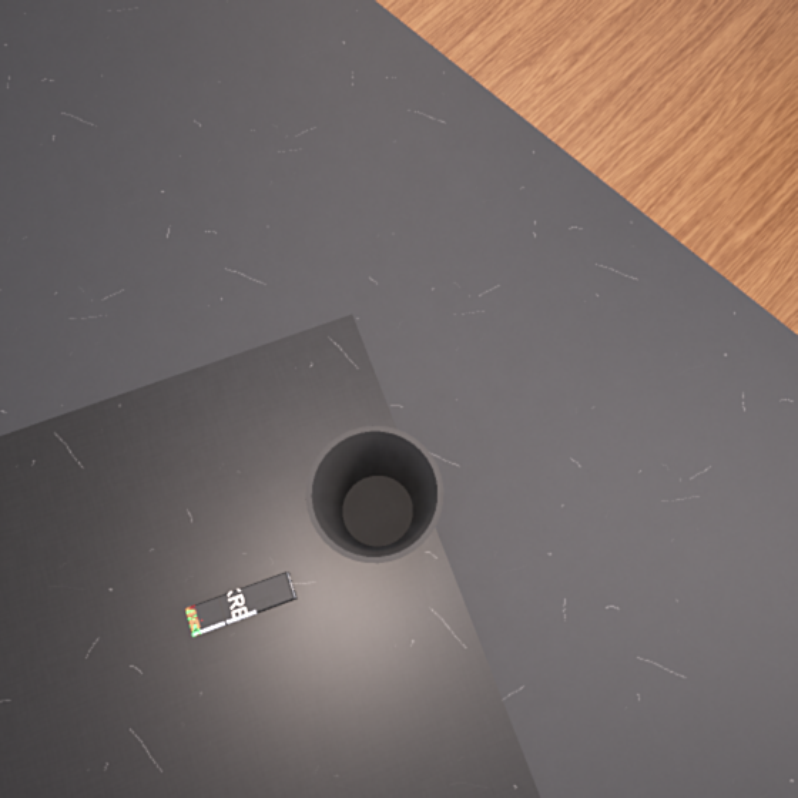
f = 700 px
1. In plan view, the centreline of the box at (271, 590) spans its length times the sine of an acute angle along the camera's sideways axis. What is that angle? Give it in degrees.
68
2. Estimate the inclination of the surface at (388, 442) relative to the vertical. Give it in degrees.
8
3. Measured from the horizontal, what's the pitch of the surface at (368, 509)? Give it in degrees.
0
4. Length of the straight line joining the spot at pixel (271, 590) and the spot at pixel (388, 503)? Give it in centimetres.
9
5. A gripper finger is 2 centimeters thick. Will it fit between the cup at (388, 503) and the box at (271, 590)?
yes
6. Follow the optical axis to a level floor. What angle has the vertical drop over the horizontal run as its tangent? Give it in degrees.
74
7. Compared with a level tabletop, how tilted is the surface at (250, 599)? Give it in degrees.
0
